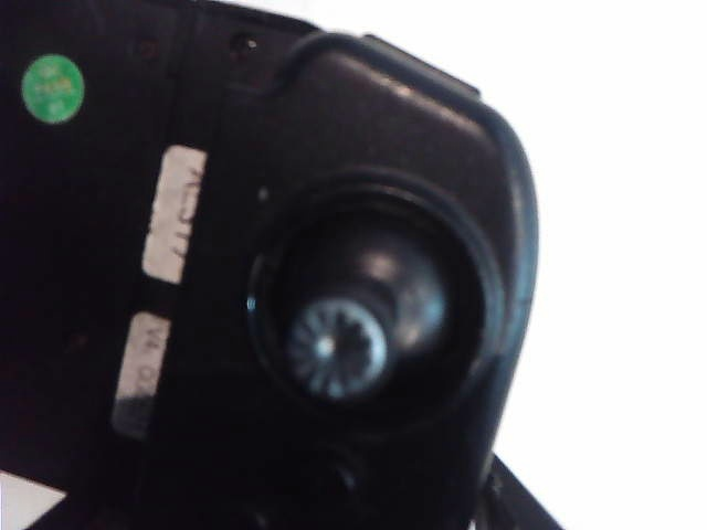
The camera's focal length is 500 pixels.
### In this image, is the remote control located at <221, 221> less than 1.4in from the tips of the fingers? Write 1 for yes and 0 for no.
0

